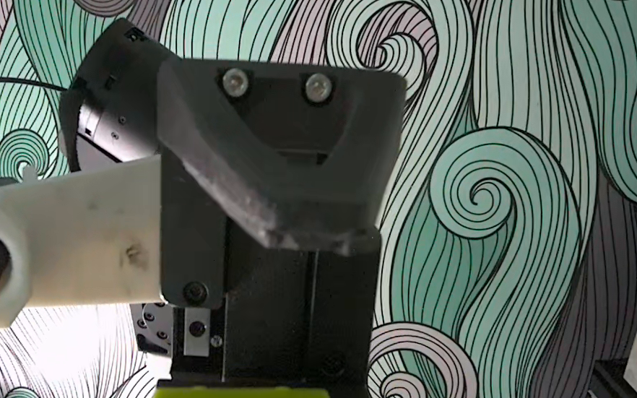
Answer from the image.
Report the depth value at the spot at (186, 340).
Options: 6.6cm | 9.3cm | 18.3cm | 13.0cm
18.3cm
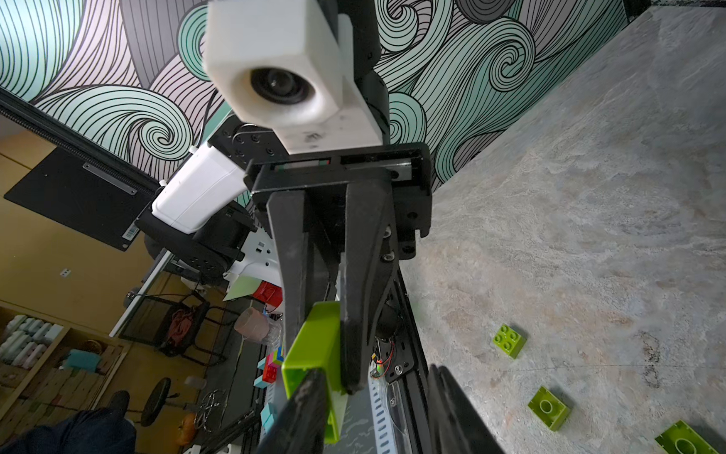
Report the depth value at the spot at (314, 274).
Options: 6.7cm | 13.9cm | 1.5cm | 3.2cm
13.9cm
